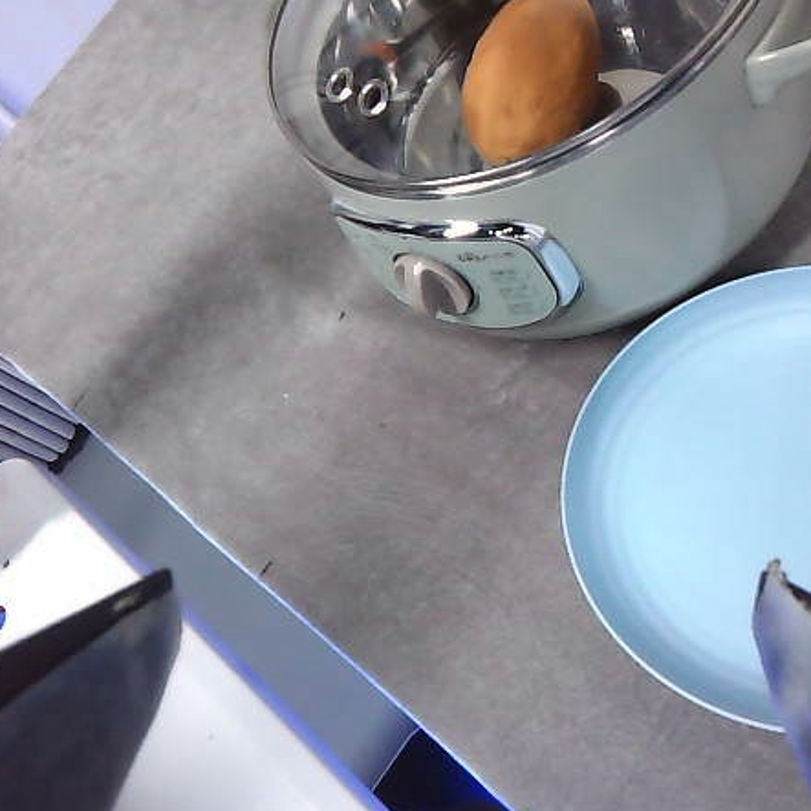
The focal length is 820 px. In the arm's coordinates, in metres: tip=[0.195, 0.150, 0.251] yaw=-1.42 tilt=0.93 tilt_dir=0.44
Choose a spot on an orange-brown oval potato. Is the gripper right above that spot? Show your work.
Orange-brown oval potato: pixel (529, 75)
Where the gripper would land: (679, 775)
Offset right in the picture ≈ -0.021 m
Offset up in the picture ≈ 0.289 m
Picture right, in the arm's axes = (cos(yaw), sin(yaw)) = (cos(-1.42), sin(-1.42)) = (0.150, -0.989)
Picture up, in the arm's axes = (-sin(yaw), cos(yaw)) = (0.989, 0.150)
Move = offset right · picture right + offset up · picture up = -0.021 · (0.150, -0.989) + 0.289 · (0.989, 0.150) = (0.283, 0.064) m
Goal = tip + move = (0.195, 0.150) + (0.283, 0.064) = (0.478, 0.214) m
Length of the move = √(0.283² + 0.064²) = 0.290 m
Lined up (within 0.02 m)? 0.290 ≥ 0.02, so no
